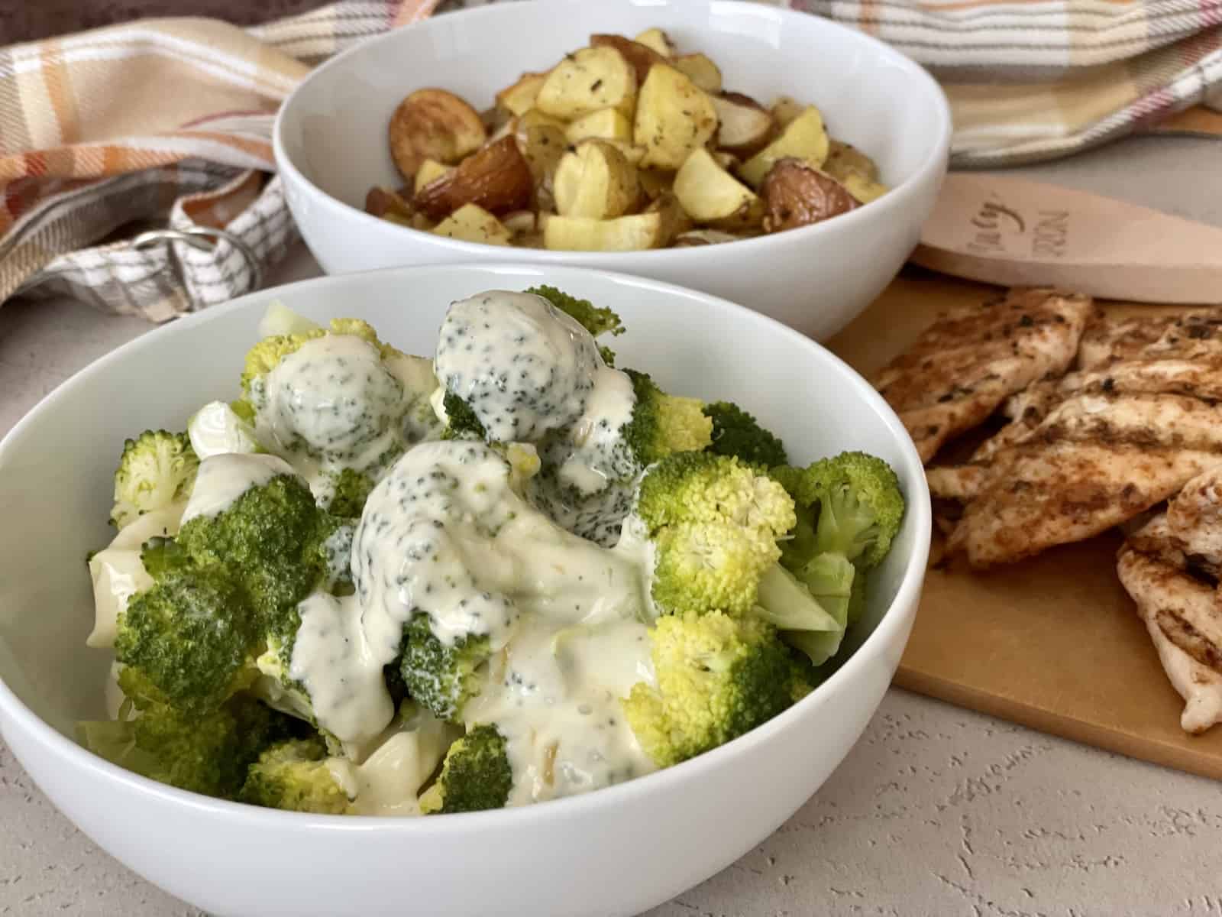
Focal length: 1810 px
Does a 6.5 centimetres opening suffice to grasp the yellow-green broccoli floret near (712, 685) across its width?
Yes

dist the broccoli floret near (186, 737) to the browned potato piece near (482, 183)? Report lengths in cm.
22.2 centimetres

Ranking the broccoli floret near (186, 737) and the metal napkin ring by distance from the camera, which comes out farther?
The metal napkin ring

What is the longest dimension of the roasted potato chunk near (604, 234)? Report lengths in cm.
3.4 centimetres

